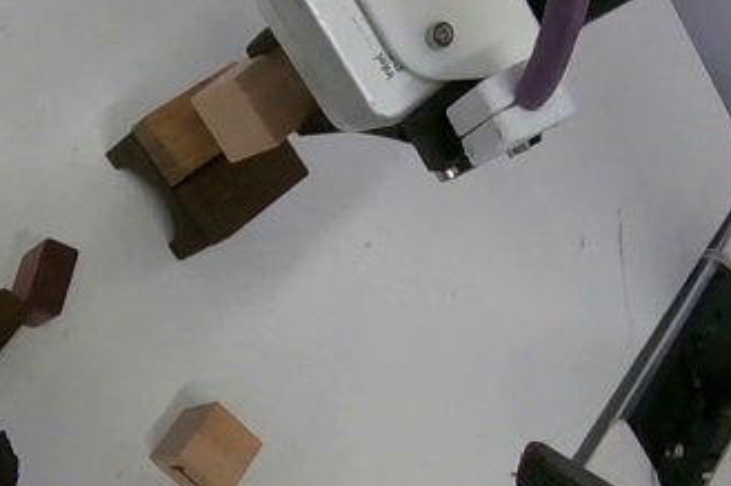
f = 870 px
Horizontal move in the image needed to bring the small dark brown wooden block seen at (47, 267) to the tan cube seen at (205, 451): right.
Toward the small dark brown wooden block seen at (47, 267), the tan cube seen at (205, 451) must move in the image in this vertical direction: up.
